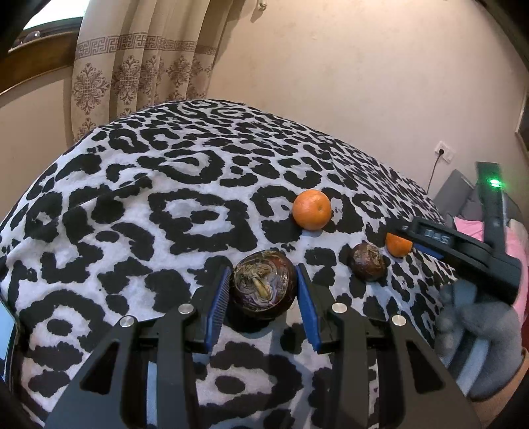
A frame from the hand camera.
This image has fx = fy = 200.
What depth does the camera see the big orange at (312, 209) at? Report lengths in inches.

Roughly 7.3 in

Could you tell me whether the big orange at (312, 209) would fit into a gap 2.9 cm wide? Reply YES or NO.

NO

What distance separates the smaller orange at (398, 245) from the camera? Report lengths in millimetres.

Roughly 206 mm

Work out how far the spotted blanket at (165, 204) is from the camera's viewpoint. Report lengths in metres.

Roughly 0.165 m

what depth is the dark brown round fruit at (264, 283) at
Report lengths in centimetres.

Roughly 10.7 cm

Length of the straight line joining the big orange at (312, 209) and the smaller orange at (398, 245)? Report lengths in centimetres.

Roughly 12.7 cm

